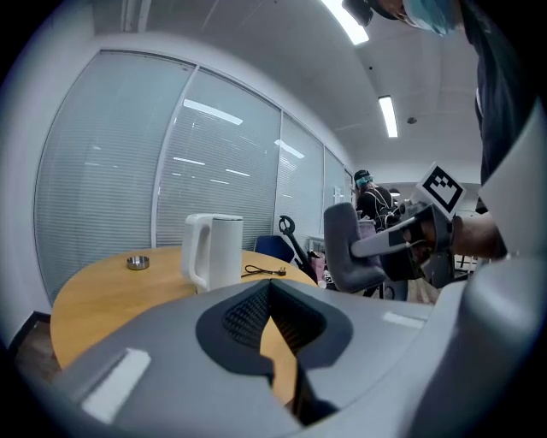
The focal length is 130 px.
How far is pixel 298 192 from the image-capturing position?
5.628 feet

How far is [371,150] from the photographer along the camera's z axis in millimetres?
3058

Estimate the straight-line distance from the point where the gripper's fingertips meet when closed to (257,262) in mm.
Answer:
664

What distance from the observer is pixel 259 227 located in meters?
1.306

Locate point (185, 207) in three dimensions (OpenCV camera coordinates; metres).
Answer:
(-0.640, -0.081, 0.847)

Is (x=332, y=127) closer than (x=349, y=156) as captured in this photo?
Yes

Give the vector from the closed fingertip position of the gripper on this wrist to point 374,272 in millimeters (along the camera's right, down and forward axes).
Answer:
(136, 23, 36)

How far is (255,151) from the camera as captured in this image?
1.206 meters

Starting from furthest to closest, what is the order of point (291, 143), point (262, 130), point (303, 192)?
point (303, 192), point (291, 143), point (262, 130)

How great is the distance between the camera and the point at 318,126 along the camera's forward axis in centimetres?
204.2

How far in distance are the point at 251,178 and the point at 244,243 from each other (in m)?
0.629

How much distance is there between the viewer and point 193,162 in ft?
2.793

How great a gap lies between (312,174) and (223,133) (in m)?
1.429

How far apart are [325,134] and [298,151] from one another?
1149 millimetres

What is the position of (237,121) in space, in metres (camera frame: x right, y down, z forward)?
(-0.340, -0.934, 1.043)

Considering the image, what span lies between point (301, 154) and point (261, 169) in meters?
0.793

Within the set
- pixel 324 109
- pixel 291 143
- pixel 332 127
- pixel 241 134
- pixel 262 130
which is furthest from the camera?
pixel 332 127

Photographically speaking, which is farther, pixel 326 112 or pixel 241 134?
pixel 326 112

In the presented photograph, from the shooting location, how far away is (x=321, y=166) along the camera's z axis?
7.001ft

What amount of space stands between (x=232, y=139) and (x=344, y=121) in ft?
9.669

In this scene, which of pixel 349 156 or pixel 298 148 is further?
pixel 349 156

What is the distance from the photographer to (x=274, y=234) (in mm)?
1460

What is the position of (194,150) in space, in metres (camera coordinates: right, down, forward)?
(-0.605, -0.529, 0.842)

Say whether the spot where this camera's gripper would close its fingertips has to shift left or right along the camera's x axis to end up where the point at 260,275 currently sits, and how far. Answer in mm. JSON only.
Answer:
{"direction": "left", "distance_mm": 65}

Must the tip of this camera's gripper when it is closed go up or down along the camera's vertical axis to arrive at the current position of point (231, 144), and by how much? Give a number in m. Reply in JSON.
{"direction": "up", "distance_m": 0.720}

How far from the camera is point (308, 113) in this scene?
183.5cm

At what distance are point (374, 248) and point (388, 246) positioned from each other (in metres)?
0.019
